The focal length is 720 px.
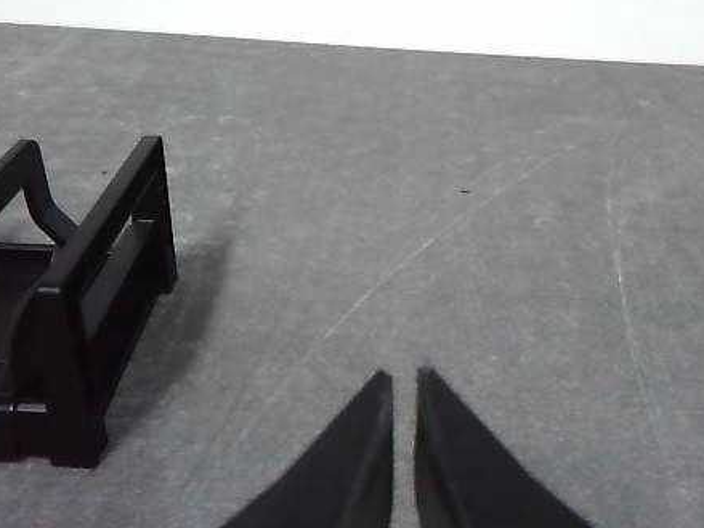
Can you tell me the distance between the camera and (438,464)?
3.60 inches

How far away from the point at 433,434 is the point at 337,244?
306mm

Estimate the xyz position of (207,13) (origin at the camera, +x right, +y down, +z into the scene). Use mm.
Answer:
(-137, -238, 688)

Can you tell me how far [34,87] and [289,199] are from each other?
0.259m

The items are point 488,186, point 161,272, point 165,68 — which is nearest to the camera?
point 161,272

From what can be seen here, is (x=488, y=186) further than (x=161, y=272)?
Yes

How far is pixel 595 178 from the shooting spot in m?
0.480

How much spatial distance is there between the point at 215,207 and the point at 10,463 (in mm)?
191

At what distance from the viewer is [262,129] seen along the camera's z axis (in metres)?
0.526

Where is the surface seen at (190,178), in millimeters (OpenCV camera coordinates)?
(-101, -53, 458)

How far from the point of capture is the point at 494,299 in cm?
36.3

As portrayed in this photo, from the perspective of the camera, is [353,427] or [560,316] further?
[560,316]

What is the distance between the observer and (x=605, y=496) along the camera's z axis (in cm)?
26.6

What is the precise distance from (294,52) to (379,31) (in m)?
0.086

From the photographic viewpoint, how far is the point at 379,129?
535mm

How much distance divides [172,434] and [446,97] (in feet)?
1.312

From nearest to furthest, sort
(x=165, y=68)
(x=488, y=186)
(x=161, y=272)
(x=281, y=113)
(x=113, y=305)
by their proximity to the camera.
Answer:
(x=113, y=305) → (x=161, y=272) → (x=488, y=186) → (x=281, y=113) → (x=165, y=68)

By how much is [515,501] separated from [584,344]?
27.1 centimetres

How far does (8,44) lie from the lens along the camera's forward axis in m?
0.647

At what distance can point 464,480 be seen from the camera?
8.5 centimetres

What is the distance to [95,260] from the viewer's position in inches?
10.22

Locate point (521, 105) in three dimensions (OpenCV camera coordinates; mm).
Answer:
(141, -132, 587)

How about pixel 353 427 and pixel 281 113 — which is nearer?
pixel 353 427
